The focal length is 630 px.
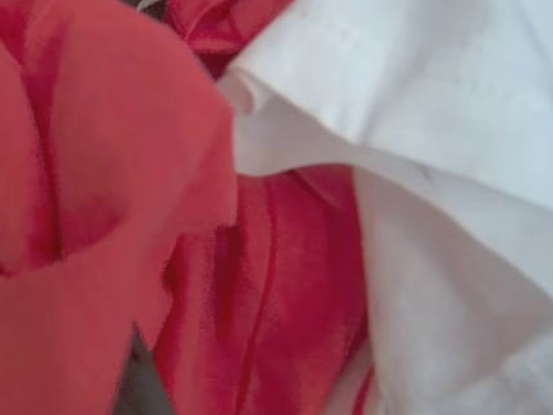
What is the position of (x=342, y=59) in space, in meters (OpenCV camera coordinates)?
(0.010, -0.023, 0.106)

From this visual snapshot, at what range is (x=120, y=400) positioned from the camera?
71 millimetres

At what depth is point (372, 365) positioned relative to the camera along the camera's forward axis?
139 mm

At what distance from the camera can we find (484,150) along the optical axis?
10.5cm

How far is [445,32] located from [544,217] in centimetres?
3.2

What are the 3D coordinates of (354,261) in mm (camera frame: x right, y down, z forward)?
(15, 11, 140)

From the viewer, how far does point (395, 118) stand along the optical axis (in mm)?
106

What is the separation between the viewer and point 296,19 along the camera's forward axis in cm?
10.5

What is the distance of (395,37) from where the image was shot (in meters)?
0.11

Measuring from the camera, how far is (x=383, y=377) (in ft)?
0.43

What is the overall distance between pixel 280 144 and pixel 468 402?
58mm

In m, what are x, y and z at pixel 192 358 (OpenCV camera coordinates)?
(-0.018, 0.033, 0.137)

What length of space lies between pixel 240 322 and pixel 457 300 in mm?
43

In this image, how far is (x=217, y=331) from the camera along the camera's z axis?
0.14m

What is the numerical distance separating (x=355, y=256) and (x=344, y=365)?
2.5 cm

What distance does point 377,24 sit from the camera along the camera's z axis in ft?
0.36

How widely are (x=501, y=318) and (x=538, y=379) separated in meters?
0.01
